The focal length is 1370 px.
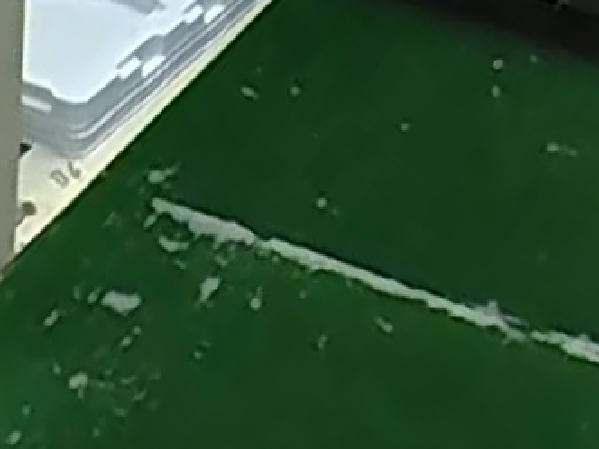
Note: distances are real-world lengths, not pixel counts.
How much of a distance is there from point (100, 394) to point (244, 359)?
63 mm

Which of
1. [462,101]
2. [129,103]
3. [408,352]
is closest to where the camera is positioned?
[408,352]

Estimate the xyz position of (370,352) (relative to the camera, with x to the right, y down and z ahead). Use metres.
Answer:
(0.029, 0.053, 0.582)

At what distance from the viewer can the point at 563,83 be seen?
32.11 inches

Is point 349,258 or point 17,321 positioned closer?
point 17,321

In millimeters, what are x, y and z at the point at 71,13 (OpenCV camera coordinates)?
(-124, -115, 738)

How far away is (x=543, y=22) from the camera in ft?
2.752

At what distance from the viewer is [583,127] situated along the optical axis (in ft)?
2.615

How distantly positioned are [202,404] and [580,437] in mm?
152

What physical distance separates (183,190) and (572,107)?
0.260 metres

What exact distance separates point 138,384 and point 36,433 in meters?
0.049

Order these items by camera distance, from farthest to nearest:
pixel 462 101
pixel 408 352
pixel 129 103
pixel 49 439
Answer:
pixel 462 101 > pixel 129 103 > pixel 408 352 > pixel 49 439

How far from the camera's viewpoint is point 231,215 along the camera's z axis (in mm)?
657

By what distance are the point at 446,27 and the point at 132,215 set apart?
274 millimetres

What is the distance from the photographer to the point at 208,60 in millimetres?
754

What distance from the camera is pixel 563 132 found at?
31.22 inches

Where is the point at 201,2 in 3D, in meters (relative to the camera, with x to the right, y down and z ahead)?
(-0.055, -0.124, 0.760)

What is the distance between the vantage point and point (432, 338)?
60.3 cm

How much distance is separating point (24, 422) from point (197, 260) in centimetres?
13.0

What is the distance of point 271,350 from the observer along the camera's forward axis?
577 mm

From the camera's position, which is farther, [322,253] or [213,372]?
[322,253]

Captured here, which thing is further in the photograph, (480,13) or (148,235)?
(480,13)

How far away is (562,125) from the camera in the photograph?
31.42 inches
